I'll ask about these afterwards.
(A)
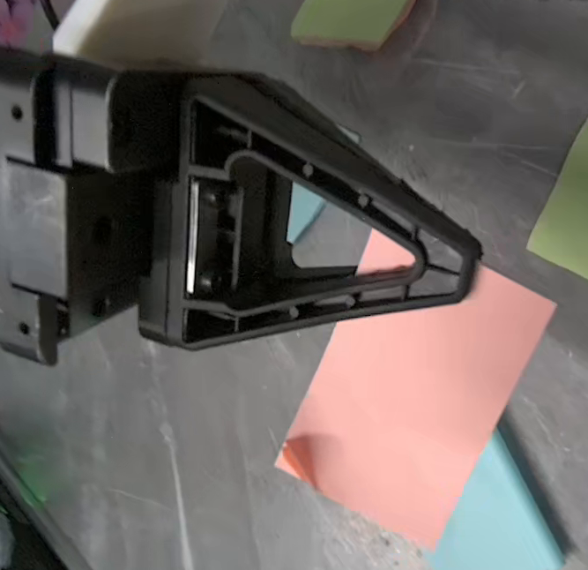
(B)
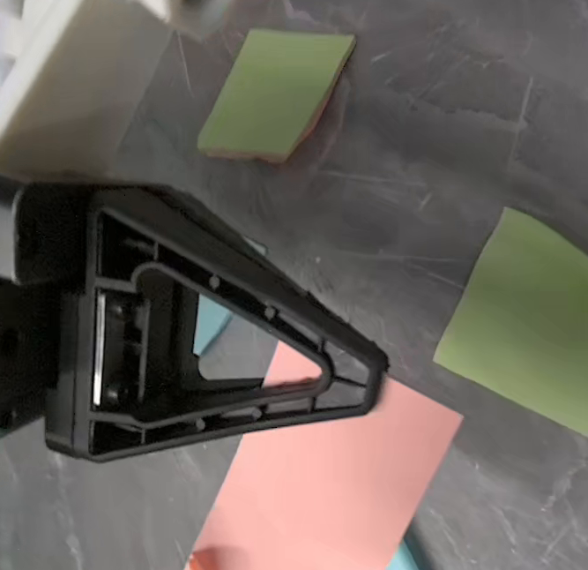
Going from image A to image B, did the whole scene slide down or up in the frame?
down
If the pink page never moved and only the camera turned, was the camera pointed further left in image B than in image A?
no
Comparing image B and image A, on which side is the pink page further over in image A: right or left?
right
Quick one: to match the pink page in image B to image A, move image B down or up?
up
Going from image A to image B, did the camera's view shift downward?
no
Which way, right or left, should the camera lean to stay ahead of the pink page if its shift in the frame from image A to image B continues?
left
